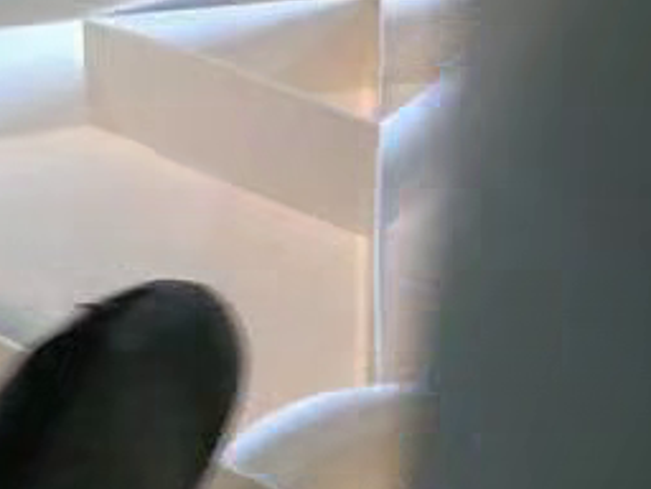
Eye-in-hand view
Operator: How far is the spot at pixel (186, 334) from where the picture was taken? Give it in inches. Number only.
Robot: 3.5
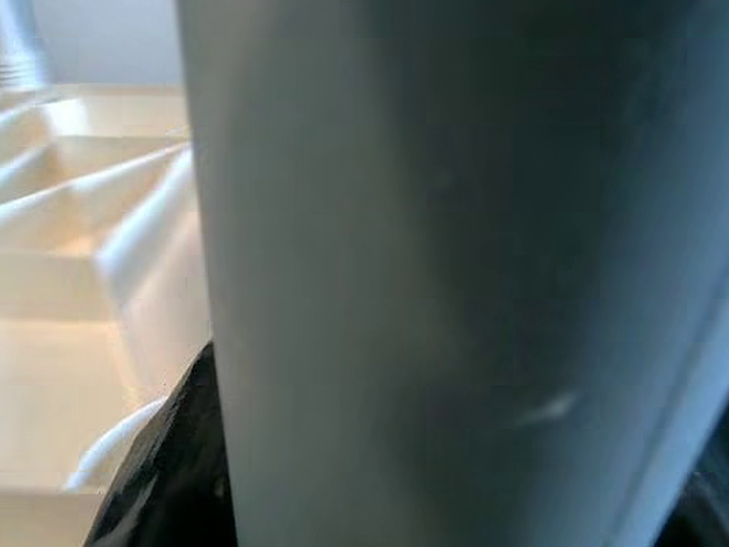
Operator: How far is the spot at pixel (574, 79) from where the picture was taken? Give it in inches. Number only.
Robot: 1.6
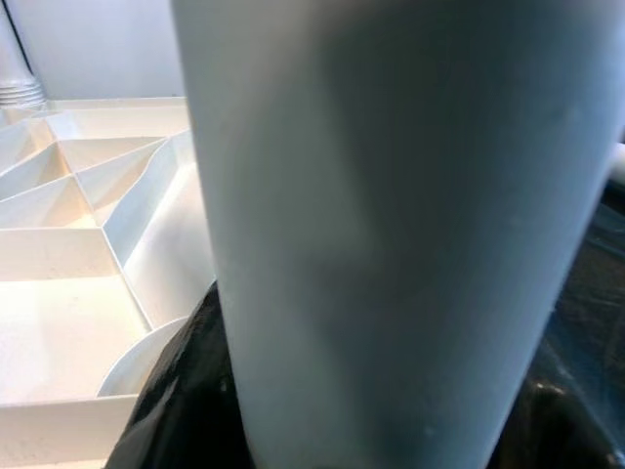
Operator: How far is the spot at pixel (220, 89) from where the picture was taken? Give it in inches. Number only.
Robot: 2.0
